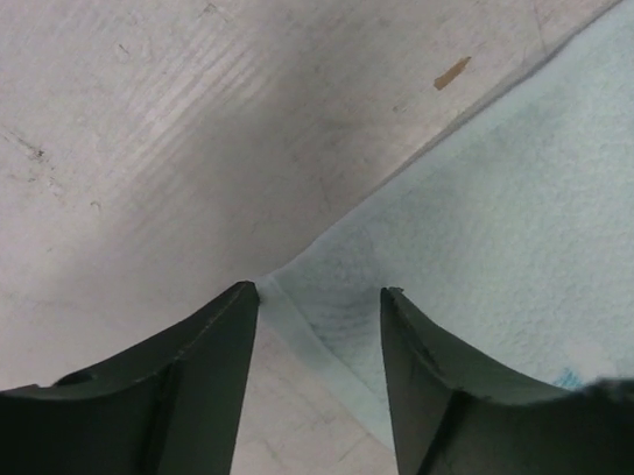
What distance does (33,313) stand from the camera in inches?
6.19

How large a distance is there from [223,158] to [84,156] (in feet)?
0.13

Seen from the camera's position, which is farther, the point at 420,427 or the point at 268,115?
the point at 268,115

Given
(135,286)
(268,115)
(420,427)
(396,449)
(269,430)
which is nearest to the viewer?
(420,427)

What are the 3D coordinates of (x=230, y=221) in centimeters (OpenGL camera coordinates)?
(-2.7, 0.5, -14.7)

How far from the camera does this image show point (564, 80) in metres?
0.13

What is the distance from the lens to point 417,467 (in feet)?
0.28

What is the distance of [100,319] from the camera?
159 mm

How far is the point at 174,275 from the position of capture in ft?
0.50

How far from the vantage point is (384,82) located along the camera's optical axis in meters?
0.13

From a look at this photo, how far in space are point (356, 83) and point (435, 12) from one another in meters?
0.03

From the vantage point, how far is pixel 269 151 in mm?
139

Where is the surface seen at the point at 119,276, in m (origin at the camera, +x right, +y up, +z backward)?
(-0.065, -0.013, -0.153)

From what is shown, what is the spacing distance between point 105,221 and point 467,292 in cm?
12.3

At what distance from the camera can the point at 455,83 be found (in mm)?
132

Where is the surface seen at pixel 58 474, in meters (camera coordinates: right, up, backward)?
(-0.028, -0.026, -0.050)

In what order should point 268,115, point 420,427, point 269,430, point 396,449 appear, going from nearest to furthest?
point 420,427, point 396,449, point 268,115, point 269,430

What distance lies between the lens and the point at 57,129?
13.4 centimetres

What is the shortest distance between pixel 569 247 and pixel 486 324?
0.04 metres

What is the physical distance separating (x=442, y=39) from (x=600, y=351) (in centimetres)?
13.2

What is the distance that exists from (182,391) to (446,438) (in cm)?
4.4

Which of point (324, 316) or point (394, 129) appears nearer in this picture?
point (394, 129)
